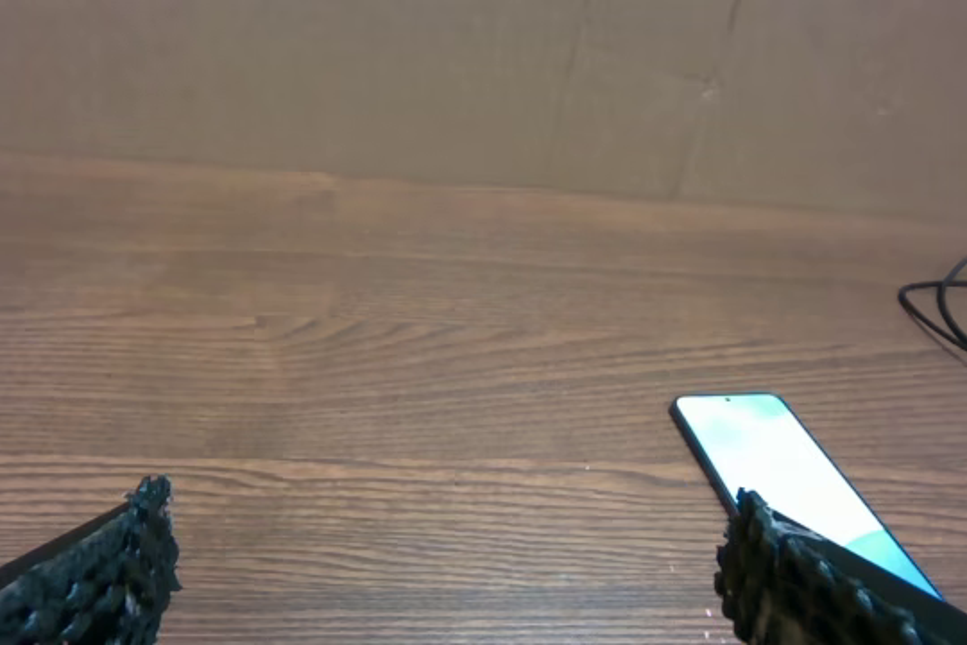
the phone fingertip range	29.5 centimeters
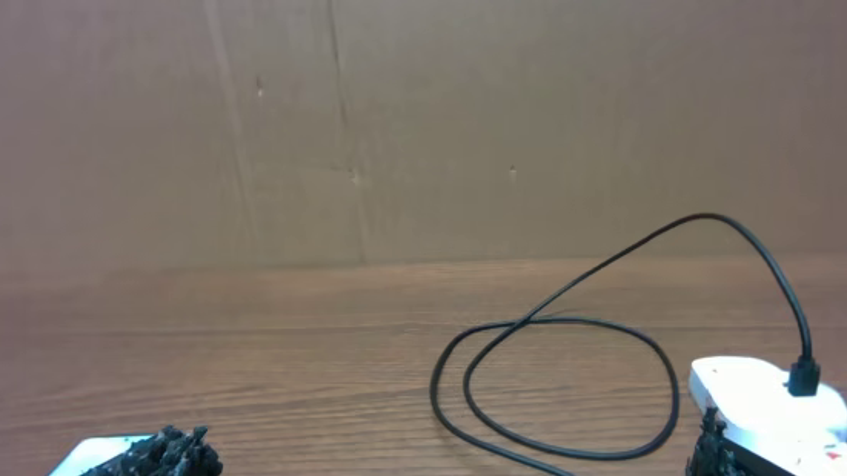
the connector fingertip range	27.4 centimeters
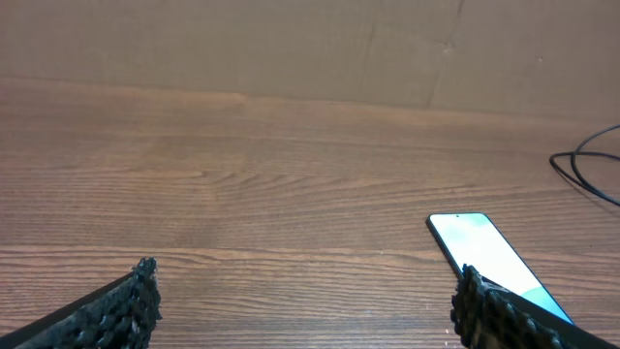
the phone fingertip range	29.5 centimeters
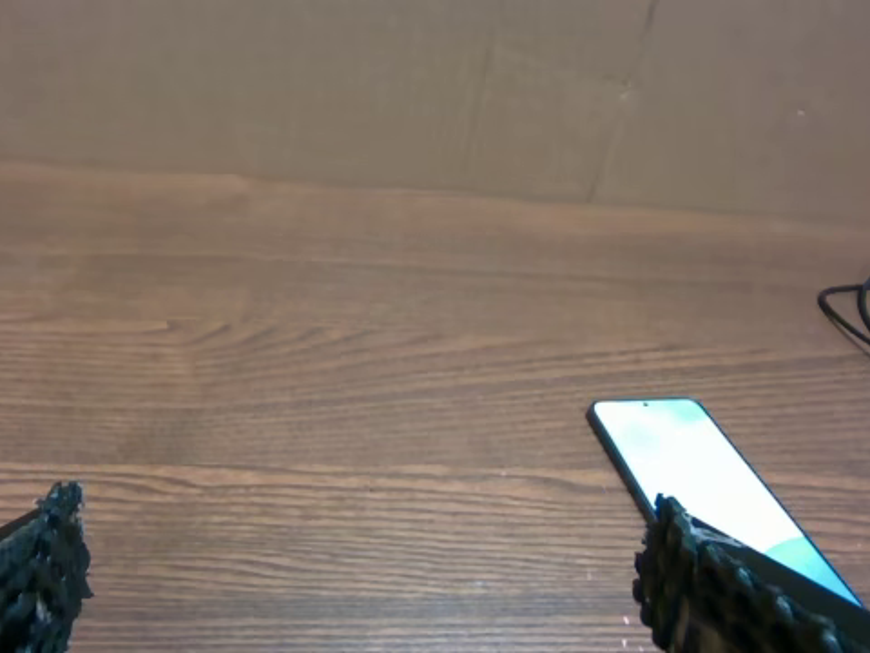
the phone fingertip range	29.5 centimeters
